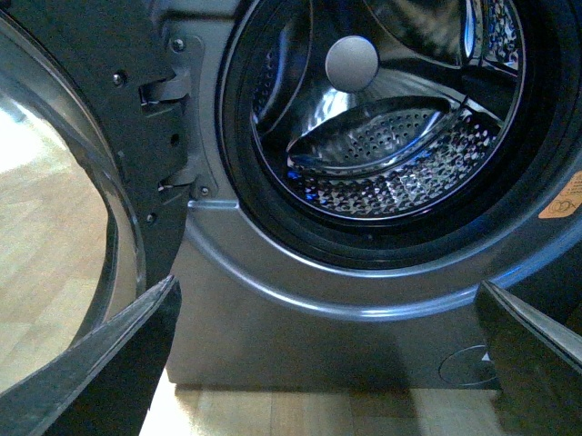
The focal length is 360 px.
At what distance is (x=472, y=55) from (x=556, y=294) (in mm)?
493

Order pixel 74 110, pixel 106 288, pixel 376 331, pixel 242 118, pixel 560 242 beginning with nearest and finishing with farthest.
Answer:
1. pixel 74 110
2. pixel 106 288
3. pixel 242 118
4. pixel 560 242
5. pixel 376 331

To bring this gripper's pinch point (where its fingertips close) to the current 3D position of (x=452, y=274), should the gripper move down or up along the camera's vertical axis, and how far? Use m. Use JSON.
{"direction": "down", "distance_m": 0.049}

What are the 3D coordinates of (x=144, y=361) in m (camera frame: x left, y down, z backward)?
(0.033, 0.031, -0.081)

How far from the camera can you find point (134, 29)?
0.852 ft

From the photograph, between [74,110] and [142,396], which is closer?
[142,396]

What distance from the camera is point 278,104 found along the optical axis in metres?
0.757

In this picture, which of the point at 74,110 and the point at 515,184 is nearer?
the point at 74,110

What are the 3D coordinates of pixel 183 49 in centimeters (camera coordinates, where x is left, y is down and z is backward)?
(9.5, -15.4, -31.8)

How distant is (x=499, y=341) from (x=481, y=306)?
11 mm

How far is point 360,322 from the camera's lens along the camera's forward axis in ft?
1.688

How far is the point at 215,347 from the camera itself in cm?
54.7

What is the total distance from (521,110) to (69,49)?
43.6 cm

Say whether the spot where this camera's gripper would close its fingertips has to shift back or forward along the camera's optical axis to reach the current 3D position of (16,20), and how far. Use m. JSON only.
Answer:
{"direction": "forward", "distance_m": 0.088}

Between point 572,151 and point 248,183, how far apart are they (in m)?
0.345

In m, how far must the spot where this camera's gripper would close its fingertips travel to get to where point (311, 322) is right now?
0.428

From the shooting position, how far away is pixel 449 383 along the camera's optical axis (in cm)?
60.0

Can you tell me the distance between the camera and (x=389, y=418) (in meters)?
0.589

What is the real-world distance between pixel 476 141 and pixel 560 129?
382 millimetres

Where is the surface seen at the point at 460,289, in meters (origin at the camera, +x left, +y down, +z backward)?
(-0.228, 0.089, -0.486)

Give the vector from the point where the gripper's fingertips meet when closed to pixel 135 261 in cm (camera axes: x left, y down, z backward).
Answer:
(12.1, 0.8, -15.4)

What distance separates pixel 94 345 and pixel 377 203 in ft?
1.840

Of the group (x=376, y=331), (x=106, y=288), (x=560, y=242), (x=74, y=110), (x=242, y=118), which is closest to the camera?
(x=74, y=110)

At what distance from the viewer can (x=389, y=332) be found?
526mm

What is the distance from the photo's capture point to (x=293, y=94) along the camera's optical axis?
2.456 feet

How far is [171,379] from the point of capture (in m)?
0.599
